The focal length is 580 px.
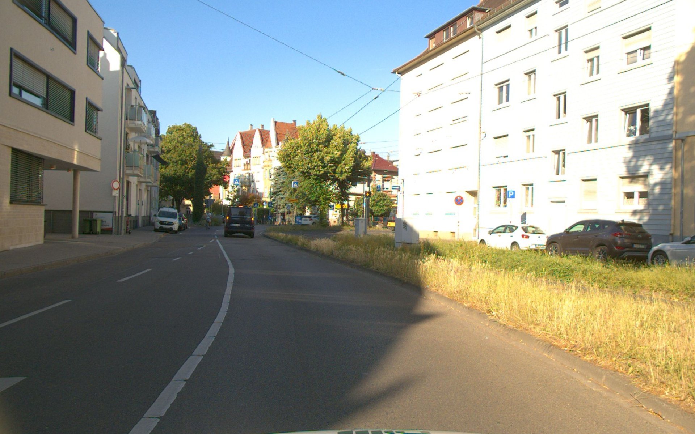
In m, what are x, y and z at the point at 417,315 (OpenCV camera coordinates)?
(0.99, 1.51, 9.03)

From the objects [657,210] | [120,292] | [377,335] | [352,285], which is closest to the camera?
[377,335]

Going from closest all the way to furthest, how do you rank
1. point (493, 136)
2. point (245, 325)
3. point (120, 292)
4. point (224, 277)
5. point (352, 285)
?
1. point (245, 325)
2. point (120, 292)
3. point (352, 285)
4. point (224, 277)
5. point (493, 136)

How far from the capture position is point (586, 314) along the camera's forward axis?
273 inches

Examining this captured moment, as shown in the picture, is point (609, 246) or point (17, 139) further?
point (609, 246)

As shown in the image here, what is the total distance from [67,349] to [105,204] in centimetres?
3123

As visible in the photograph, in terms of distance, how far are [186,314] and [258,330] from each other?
6.07 feet

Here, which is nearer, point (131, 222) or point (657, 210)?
point (657, 210)

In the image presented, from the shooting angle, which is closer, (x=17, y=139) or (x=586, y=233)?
(x=17, y=139)

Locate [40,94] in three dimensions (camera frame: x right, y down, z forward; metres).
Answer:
(-11.81, -4.27, 22.05)

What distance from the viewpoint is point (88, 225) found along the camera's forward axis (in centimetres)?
3529

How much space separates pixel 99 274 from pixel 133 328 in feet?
27.1

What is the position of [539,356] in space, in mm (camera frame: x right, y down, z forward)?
(2035, 1483, 6368)

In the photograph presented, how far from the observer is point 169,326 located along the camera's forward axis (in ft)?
26.7

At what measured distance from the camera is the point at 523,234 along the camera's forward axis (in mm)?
26275

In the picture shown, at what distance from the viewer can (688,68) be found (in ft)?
76.6

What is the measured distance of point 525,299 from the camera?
859 cm

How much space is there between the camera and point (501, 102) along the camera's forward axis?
36147 mm

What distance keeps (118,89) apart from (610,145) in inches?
1100

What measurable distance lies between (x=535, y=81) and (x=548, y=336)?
28064mm

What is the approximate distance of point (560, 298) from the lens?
29.1 ft

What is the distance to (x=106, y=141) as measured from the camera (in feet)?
117

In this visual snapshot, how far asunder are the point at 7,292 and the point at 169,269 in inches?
198
